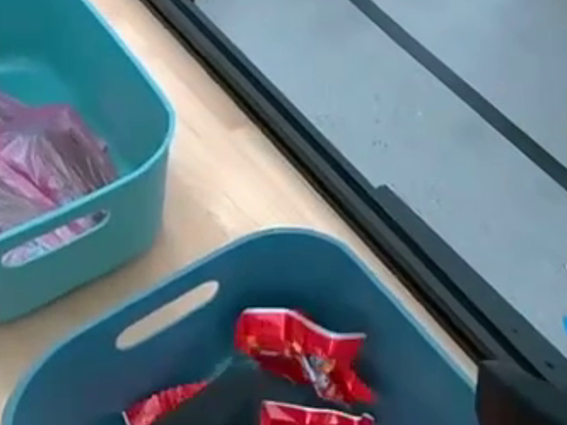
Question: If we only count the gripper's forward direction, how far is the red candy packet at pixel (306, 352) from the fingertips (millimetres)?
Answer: 128

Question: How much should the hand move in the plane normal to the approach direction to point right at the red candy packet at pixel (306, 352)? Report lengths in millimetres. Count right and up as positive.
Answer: (-16, -61)

